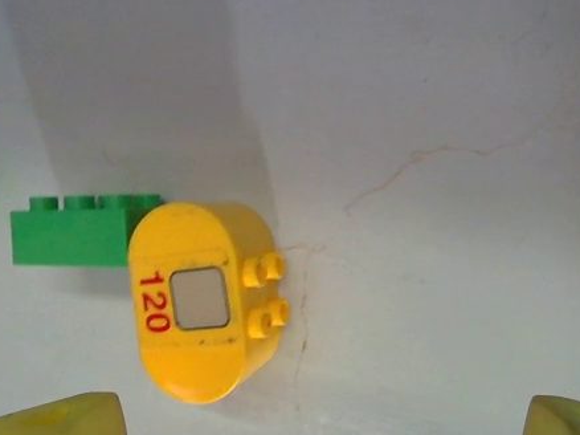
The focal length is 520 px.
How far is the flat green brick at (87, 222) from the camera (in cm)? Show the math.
True span ≈ 2.5 cm
Edge pixels: (87, 195), (87, 267)
Span in pixels = 267 - 195 = 72 px
Distance = focal length × true span / span in pixels = 520 × 2.5 / 72 = 18.1 cm
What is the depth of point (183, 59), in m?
0.19
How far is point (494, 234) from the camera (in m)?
0.16
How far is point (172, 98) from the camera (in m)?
0.19
